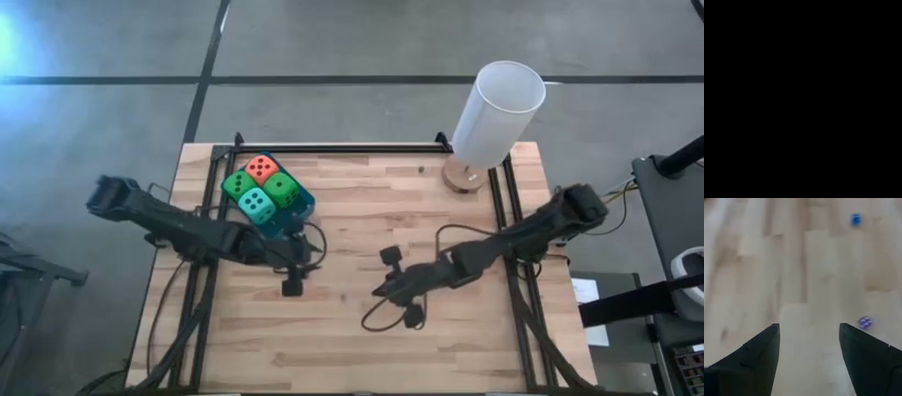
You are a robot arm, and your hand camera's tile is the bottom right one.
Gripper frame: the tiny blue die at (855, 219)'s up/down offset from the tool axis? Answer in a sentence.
Seen from the wrist camera, the tiny blue die at (855, 219) sits off the gripper axis vertically, at 82 mm up.
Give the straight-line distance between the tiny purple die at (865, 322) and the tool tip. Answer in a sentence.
The distance from the fingertips to the tiny purple die at (865, 322) is 153 mm.
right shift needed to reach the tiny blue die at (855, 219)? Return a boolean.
True
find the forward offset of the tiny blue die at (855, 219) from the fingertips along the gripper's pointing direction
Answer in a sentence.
The approach-axis offset between the TCP and the tiny blue die at (855, 219) is 263 mm.
